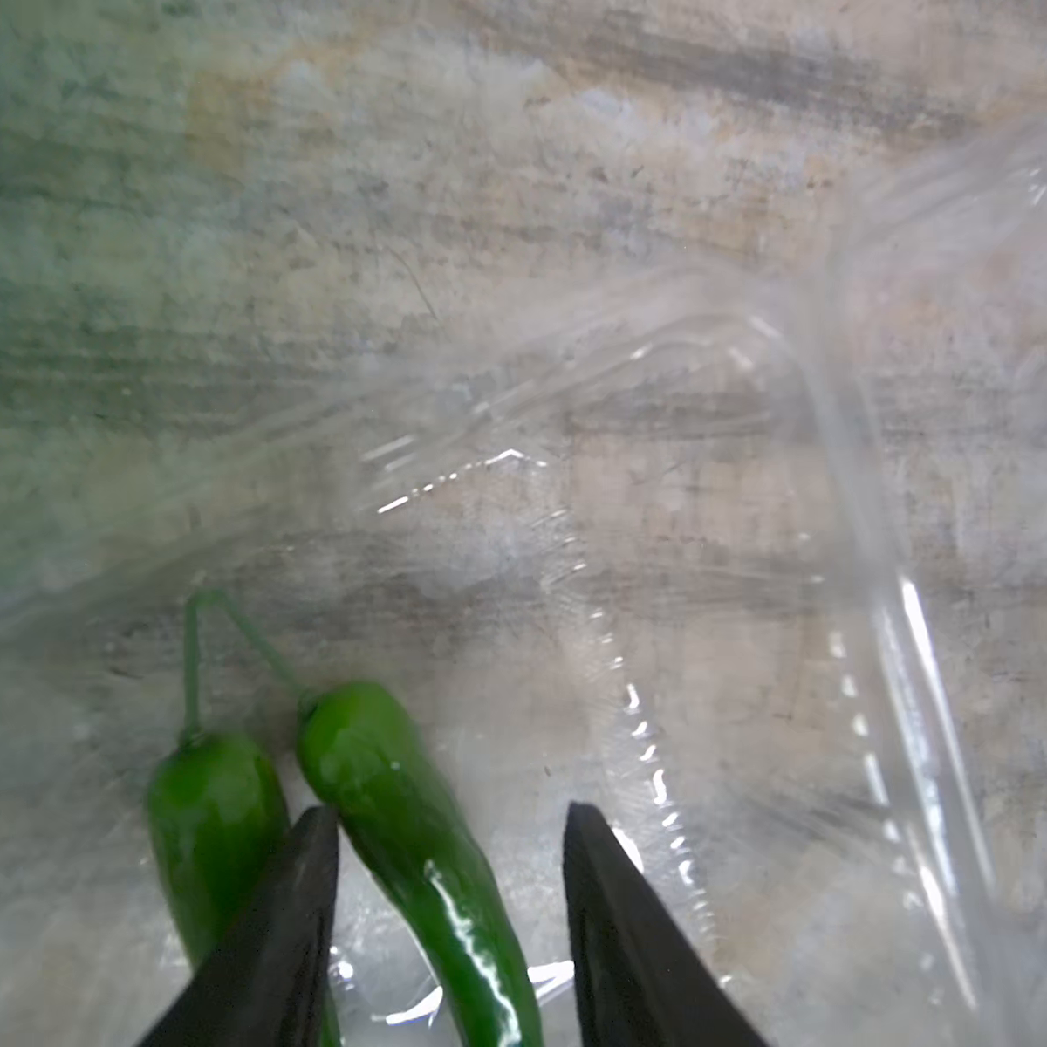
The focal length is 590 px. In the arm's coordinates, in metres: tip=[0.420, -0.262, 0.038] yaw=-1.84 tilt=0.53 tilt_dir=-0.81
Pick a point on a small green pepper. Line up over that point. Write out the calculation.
Small green pepper: pixel (366, 765)
Where the gripper would land: (452, 836)
Gap right in the picture: about -0.013 m
Gap up in the picture: about 0.011 m
Picture right, in the arm's axes = (cos(yaw), sin(yaw)) = (cos(-1.84), sin(-1.84)) = (-0.266, -0.964)
Picture up, in the arm's axes = (-sin(yaw), cos(yaw)) = (0.964, -0.266)
Move = gap right * picture right + gap up * picture up = -0.013 * (-0.266, -0.964) + 0.011 * (0.964, -0.266) = (0.014, 0.010) m
Goal = tip + move = (0.420, -0.262) + (0.014, 0.010) = (0.434, -0.252) m
Distance to move = sqrt(0.014^2 + 0.010^2) = 0.017 m
Lined up to begin with (within 0.02 m)? 0.017 < 0.02, so yes
